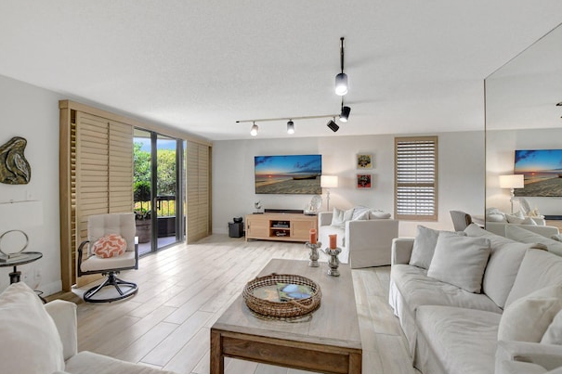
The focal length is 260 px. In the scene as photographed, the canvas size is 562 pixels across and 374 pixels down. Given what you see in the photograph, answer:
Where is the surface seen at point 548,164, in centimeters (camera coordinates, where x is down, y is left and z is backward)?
(-16, -196, -196)

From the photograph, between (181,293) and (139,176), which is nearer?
(181,293)

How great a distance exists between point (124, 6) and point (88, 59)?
0.97 m

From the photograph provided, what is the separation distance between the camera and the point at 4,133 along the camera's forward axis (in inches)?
104

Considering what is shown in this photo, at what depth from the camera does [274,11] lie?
1.67m

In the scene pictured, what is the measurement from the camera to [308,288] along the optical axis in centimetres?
183

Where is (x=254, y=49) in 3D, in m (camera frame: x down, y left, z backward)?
(-1.10, 0.22, -2.14)

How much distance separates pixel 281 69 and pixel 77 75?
6.62 ft

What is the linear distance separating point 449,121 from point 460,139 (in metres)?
1.22

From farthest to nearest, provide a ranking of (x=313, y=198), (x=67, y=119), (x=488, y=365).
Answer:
1. (x=313, y=198)
2. (x=67, y=119)
3. (x=488, y=365)

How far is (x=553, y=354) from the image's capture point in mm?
1003

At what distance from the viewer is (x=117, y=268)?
294 cm

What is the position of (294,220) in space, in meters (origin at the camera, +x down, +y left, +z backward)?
(0.72, -0.30, -5.63)

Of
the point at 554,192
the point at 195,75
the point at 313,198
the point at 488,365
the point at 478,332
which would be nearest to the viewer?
the point at 488,365

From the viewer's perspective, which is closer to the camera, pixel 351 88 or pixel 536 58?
pixel 536 58

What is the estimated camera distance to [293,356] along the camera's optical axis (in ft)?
4.23

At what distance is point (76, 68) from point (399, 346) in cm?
369

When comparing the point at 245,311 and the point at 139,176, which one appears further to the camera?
the point at 139,176

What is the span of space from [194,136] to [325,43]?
175 inches

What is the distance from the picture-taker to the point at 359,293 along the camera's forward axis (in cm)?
307

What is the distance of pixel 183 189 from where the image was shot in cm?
570

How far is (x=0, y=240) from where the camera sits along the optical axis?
97.1 inches

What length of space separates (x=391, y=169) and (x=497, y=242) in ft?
12.3
